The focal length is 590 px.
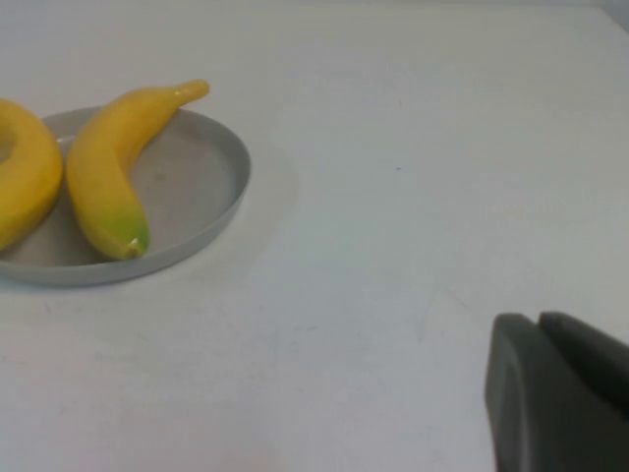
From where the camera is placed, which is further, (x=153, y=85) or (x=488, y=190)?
(x=153, y=85)

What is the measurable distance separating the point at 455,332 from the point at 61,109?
376mm

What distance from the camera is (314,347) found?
12.11 inches

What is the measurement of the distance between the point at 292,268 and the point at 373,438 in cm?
11.9

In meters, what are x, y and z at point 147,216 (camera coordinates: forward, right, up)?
(0.386, -0.106, 0.021)

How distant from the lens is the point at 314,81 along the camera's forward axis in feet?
1.826

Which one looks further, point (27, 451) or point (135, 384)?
point (135, 384)

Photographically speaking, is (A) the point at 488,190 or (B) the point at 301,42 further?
(B) the point at 301,42

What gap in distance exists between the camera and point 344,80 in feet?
1.838

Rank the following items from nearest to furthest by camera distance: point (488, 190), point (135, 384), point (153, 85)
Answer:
point (135, 384) → point (488, 190) → point (153, 85)

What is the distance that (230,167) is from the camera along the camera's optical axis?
43.1 centimetres

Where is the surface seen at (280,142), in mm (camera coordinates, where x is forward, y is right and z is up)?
(469, -25, 84)

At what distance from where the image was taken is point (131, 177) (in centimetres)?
41.8

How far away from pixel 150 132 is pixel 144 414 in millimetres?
223

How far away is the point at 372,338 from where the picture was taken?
0.313m

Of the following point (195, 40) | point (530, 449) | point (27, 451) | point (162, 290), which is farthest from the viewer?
point (195, 40)

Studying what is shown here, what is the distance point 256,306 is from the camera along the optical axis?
0.330 metres

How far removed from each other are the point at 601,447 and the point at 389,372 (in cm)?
22.6

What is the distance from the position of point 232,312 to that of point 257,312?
1.3 cm

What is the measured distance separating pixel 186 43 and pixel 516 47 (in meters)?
0.344

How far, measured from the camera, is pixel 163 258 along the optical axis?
354mm

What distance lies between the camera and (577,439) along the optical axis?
0.249ft

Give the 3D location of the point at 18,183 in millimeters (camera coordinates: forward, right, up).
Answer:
(345, -169, 38)
